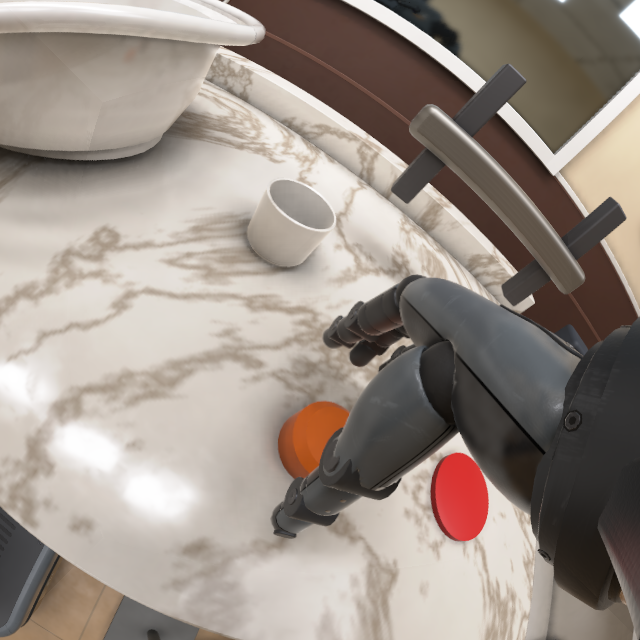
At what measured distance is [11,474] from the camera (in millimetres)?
98

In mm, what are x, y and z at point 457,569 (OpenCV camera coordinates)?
(122, 222, 207)

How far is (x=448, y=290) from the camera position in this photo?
4.04 inches

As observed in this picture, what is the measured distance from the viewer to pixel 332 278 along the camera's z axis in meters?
0.324

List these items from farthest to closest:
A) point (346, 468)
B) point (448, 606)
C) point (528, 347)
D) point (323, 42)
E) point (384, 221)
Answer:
point (323, 42), point (384, 221), point (448, 606), point (346, 468), point (528, 347)

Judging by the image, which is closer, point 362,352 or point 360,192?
point 362,352

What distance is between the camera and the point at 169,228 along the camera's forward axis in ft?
0.798

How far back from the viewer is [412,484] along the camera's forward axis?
9.33 inches

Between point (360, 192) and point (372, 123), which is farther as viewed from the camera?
point (372, 123)

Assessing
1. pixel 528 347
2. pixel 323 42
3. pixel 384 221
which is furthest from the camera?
pixel 323 42

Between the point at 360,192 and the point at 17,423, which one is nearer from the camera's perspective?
the point at 17,423

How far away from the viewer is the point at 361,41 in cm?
49.9

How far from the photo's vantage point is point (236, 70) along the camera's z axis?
17.22 inches

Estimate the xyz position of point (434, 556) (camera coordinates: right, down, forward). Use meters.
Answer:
(0.095, 0.197, 0.206)

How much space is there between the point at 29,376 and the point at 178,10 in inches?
17.80

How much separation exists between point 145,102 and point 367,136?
0.420 metres

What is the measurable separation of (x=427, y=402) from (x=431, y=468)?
22.2cm

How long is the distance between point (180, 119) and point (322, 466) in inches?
17.22

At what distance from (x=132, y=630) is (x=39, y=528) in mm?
936

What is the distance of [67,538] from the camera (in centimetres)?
10.0

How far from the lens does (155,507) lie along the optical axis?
5.41 inches

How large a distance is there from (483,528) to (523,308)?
480 millimetres

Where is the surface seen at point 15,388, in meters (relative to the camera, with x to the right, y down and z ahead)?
(-0.172, 0.039, 0.121)
